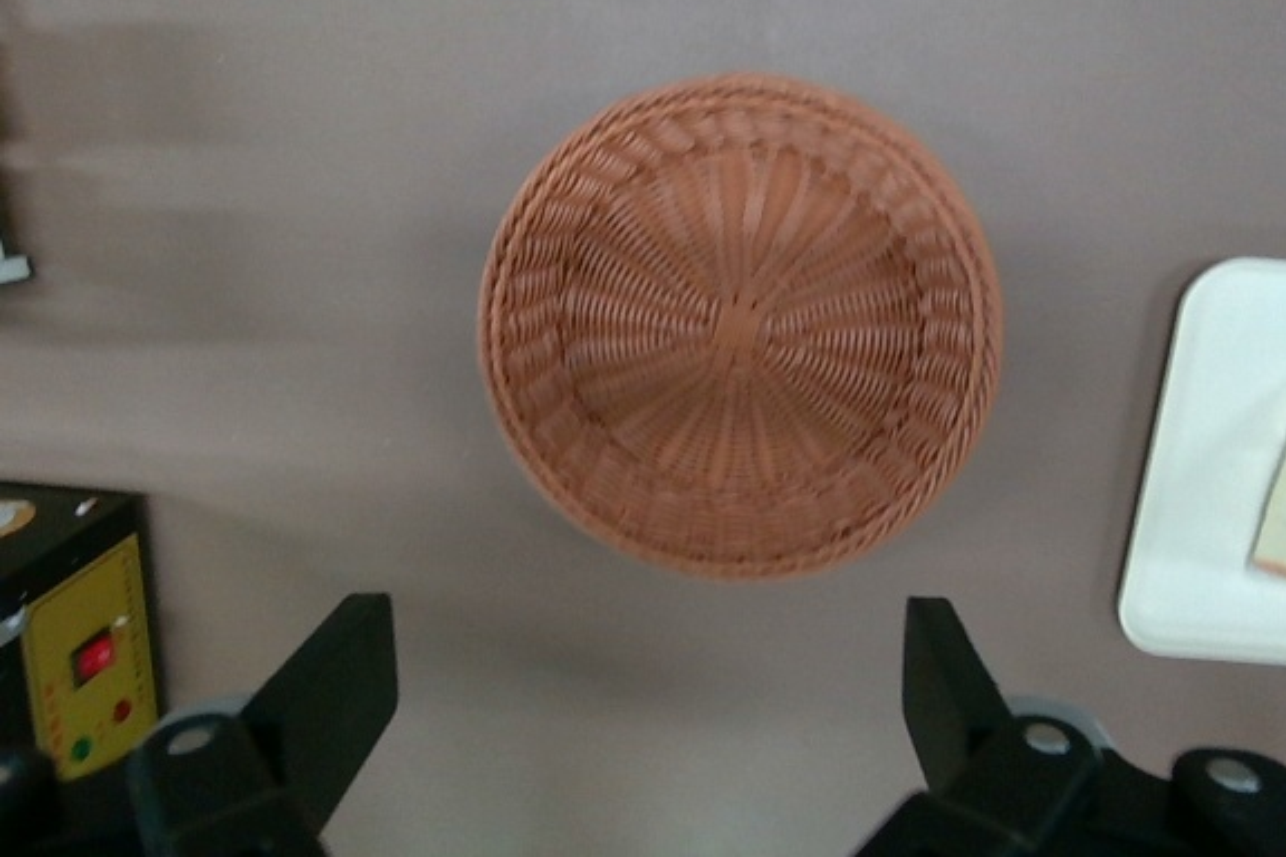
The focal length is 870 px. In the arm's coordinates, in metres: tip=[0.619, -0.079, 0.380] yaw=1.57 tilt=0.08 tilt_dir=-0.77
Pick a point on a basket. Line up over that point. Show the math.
Basket: at (737, 322)
Going straight down, the gripper lands at: (729, 285)
Offset right in the picture ≈ 0.005 m
Offset up in the picture ≈ -0.023 m
Picture right, in the arm's axes = (cos(yaw), sin(yaw)) = (cos(1.57), sin(1.57)) = (0.001, 1.000)
Picture up, in the arm's axes = (-sin(yaw), cos(yaw)) = (-1.000, 0.001)
Move = offset right × picture right + offset up × picture up = 0.005 × (0.001, 1.000) + (-0.023) × (-1.000, 0.001) = (0.023, 0.005) m
Goal = tip + move = (0.619, -0.079) + (0.023, 0.005) = (0.642, -0.074) m
Length of the move = √(0.023² + 0.005²) = 0.024 m
Lined up to begin with (within 0.02 m)? 0.024 ≥ 0.02, so no
